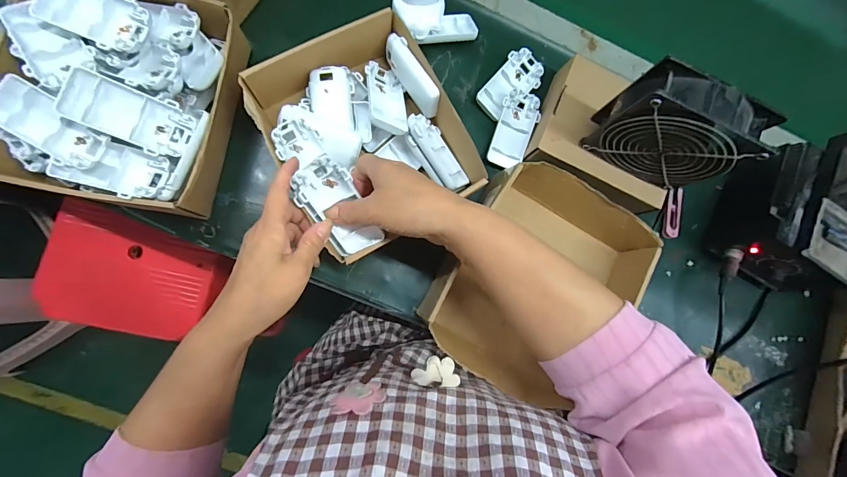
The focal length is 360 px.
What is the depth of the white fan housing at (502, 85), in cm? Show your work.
Opposite edges: (480, 106), (536, 59)
True span ~ 9.1 cm
Span in pixels = sqrt((536 - 480)**2 + (106 - 59)**2) = 73 px
Depth = focal length * true span / span in pixels = 360 * 9.1 / 73 = 44.9 cm
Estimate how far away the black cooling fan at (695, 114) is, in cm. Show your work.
Opposite edges: (627, 86), (774, 154)
True span ~ 16.0 cm
Span in pixels = sqrt((774 - 627)**2 + (154 - 86)**2) = 162 px
Depth = focal length * true span / span in pixels = 360 * 16.0 / 162 = 35.6 cm
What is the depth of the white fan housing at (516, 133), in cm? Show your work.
Opposite edges: (528, 93), (500, 167)
True span ~ 9.6 cm
Span in pixels = sqrt((528 - 500)**2 + (167 - 93)**2) = 79 px
Depth = focal length * true span / span in pixels = 360 * 9.6 / 79 = 43.7 cm
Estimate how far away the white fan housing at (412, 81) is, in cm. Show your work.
Opposite edges: (387, 38), (437, 111)
True span ~ 9.7 cm
Span in pixels = sqrt((437 - 387)**2 + (111 - 38)**2) = 88 px
Depth = focal length * true span / span in pixels = 360 * 9.7 / 88 = 39.7 cm
